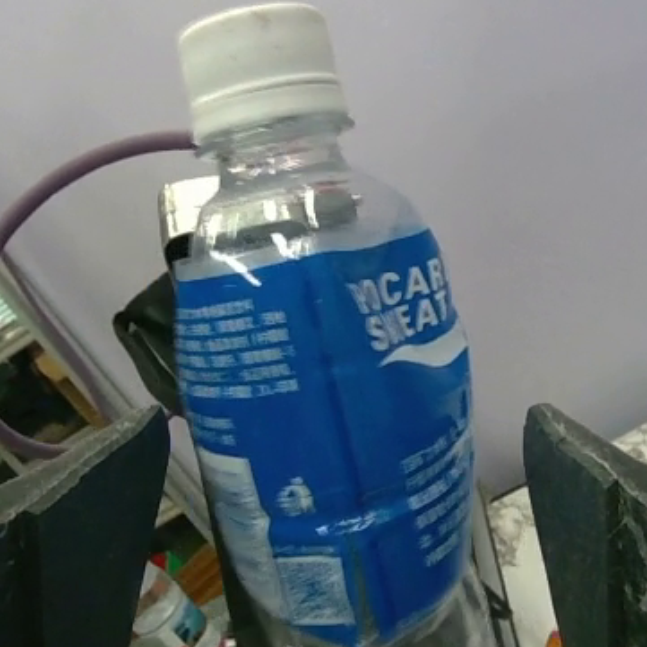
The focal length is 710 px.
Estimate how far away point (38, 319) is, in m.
0.742
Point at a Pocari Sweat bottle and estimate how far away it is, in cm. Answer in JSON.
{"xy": [323, 357], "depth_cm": 12.1}
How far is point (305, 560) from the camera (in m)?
0.128
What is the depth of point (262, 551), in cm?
13.2
